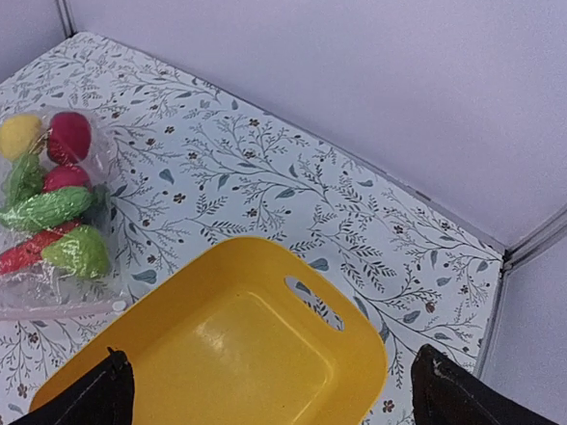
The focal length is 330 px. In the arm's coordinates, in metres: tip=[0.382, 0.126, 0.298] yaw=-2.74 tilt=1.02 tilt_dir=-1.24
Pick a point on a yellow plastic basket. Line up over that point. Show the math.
Yellow plastic basket: at (230, 356)
Where the gripper would land: (243, 387)
Gap right in the image ≈ -0.014 m
Gap up in the image ≈ 0.036 m
Image right, in the arm's axes = (cos(yaw), sin(yaw)) = (cos(-2.74), sin(-2.74)) = (-0.920, -0.391)
Image up, in the arm's axes = (-sin(yaw), cos(yaw)) = (0.391, -0.920)
Move = gap right · image right + gap up · image up = -0.014 · (-0.920, -0.391) + 0.036 · (0.391, -0.920) = (0.027, -0.028) m
Target = tip + move = (0.382, 0.126) + (0.027, -0.028) = (0.409, 0.098) m
Distance to move = √(0.027² + (-0.028)²) = 0.039 m
Already lined up (within 0.02 m)? 0.039 ≥ 0.02, so no
